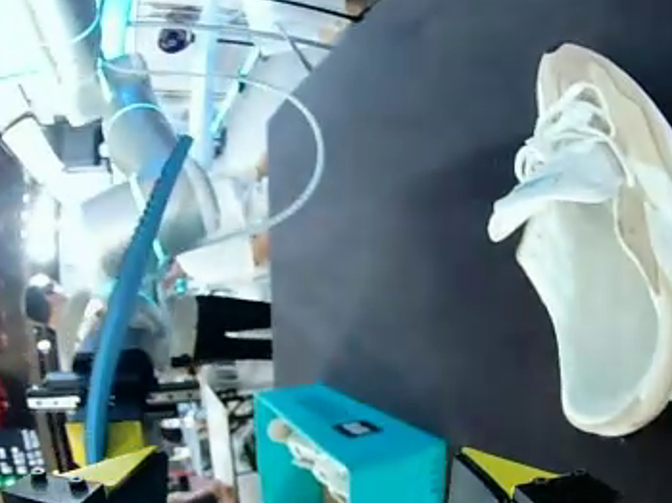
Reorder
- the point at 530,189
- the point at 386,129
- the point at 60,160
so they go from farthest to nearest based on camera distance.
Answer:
1. the point at 60,160
2. the point at 386,129
3. the point at 530,189

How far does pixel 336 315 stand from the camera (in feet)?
2.316

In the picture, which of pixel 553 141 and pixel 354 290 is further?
pixel 354 290

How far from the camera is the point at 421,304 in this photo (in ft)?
1.655

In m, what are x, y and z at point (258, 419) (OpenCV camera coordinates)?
(-0.143, 0.309, 0.697)

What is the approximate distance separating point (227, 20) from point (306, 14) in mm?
1117

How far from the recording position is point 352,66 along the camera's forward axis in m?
0.655

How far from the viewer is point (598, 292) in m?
0.225

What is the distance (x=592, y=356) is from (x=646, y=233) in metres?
0.085

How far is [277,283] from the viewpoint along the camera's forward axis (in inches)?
38.92

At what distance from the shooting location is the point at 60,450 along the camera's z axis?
16.445 ft

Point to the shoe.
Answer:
[613, 242]

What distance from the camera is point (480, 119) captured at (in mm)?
411

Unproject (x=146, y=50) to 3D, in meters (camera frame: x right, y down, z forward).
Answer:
(-1.861, -2.111, 3.466)

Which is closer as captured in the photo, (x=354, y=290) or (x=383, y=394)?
(x=383, y=394)

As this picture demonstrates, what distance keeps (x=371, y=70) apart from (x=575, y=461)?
59.3 centimetres

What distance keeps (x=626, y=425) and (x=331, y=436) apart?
0.379 metres

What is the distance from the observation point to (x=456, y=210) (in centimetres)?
45.1
